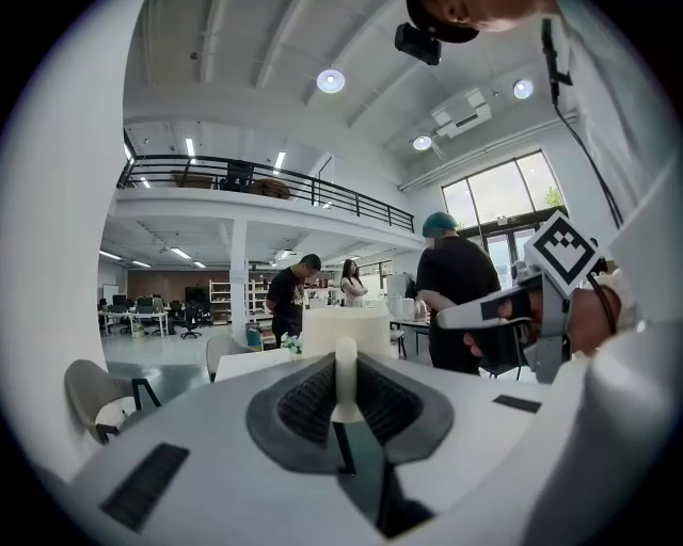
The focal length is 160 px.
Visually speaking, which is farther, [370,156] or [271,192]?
[370,156]

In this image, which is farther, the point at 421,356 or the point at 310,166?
the point at 310,166

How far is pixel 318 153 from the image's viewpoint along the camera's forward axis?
4.746m

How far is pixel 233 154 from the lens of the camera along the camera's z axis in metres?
4.229

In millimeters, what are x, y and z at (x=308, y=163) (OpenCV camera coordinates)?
(-1218, -4099, 5170)

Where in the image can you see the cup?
(344, 331)

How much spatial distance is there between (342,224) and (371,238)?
36.65 inches

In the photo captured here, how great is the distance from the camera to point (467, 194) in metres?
4.253

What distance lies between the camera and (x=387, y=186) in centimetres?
519.8

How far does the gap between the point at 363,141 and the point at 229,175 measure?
439.6cm

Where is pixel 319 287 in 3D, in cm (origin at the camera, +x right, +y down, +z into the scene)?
(-47.1, 25.0, 333.0)

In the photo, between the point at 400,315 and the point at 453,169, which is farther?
the point at 453,169

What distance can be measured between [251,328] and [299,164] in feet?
18.795

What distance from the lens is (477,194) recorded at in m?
3.995

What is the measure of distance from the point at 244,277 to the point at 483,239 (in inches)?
245.19

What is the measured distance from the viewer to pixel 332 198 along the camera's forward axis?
3653mm

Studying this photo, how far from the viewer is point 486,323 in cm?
15.4

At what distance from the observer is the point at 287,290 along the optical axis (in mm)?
1583
